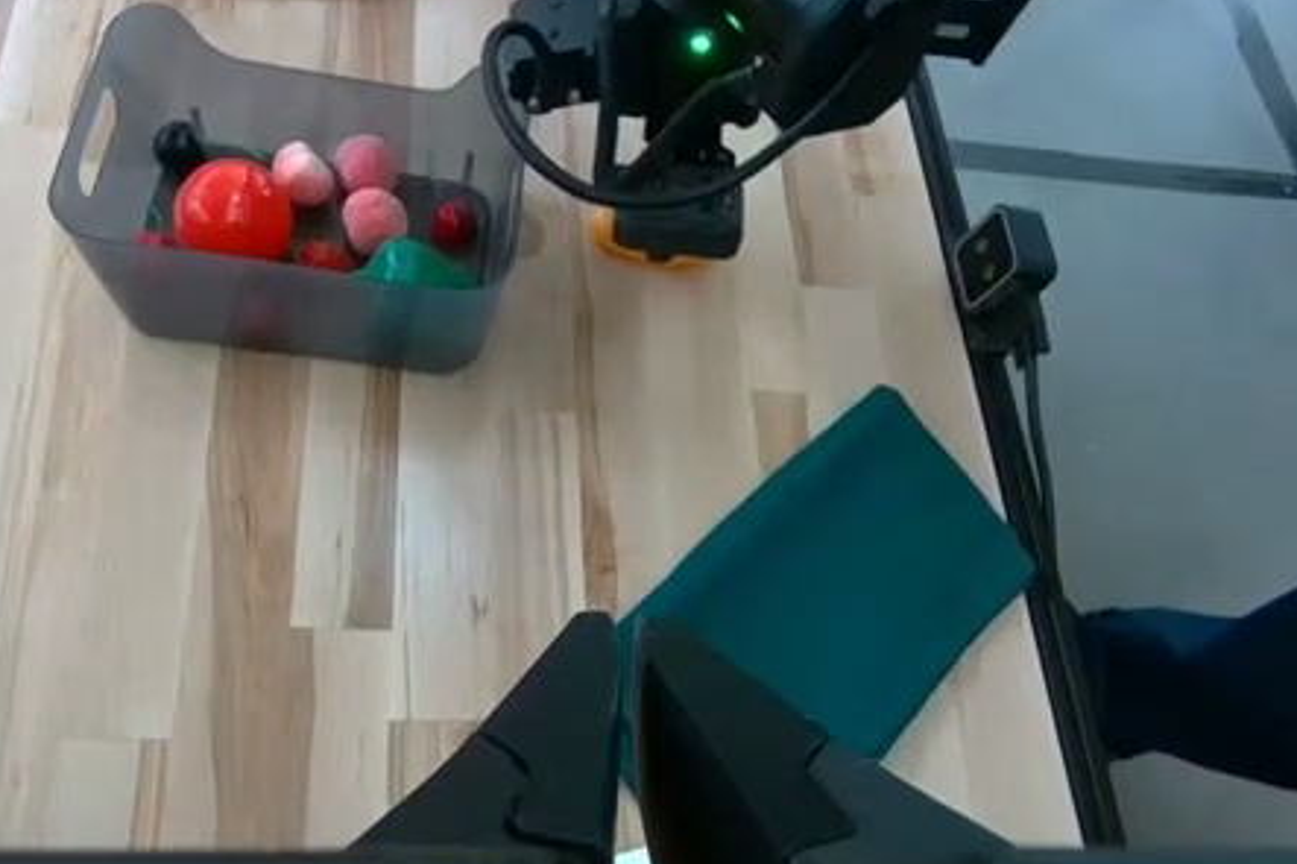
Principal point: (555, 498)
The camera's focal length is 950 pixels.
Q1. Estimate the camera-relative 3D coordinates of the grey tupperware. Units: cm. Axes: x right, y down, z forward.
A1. (-16.2, -9.0, 42.2)

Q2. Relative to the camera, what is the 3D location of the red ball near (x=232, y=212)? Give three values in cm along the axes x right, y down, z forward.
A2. (-15.0, -13.4, 44.3)

